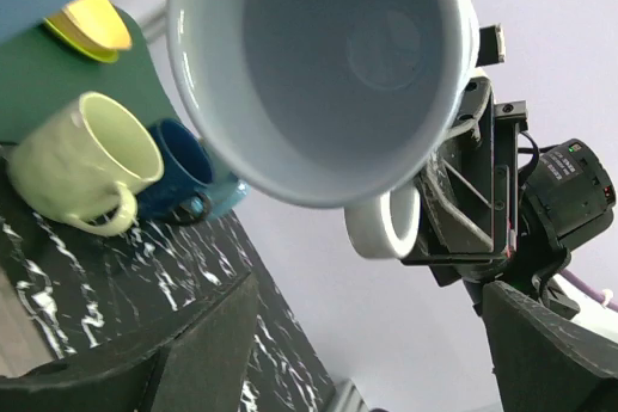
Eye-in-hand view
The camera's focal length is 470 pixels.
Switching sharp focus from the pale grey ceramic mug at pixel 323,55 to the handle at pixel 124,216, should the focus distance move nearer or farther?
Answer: farther
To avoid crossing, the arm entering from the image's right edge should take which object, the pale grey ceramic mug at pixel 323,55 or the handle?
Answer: the pale grey ceramic mug
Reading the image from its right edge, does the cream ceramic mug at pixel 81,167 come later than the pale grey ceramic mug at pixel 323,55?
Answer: yes
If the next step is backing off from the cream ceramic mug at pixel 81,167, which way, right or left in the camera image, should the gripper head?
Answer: right
